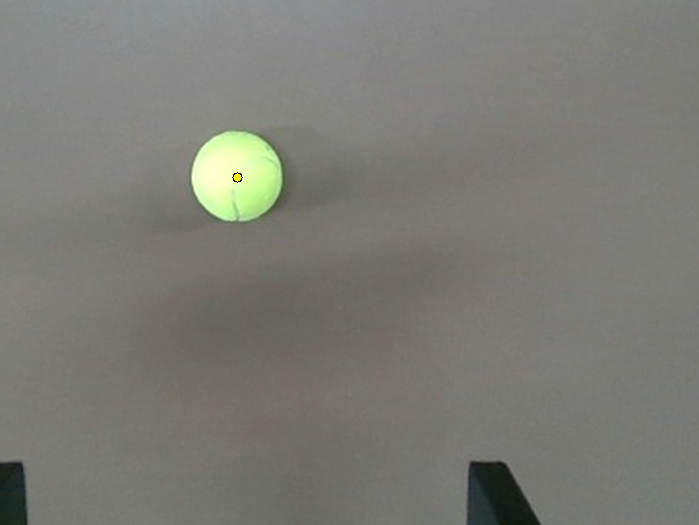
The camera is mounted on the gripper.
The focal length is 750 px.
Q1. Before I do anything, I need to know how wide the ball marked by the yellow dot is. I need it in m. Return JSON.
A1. {"result_m": 0.067}

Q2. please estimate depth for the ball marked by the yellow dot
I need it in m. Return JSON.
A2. {"result_m": 0.529}

